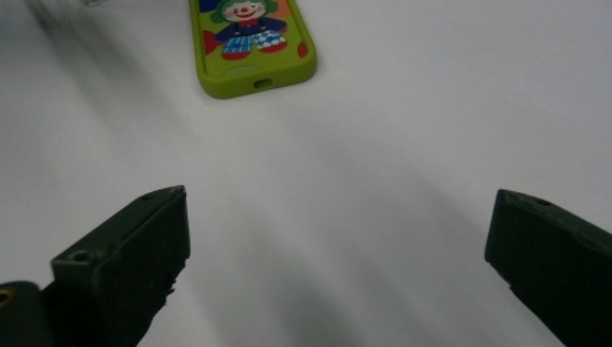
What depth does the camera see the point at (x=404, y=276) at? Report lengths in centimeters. 13.5
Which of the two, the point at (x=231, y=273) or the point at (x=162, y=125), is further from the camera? point at (x=162, y=125)
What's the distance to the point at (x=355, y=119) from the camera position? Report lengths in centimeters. 18.2
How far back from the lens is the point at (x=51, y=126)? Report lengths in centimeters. 19.3
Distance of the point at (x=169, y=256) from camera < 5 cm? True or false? False.
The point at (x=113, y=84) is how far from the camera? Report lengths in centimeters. 21.0
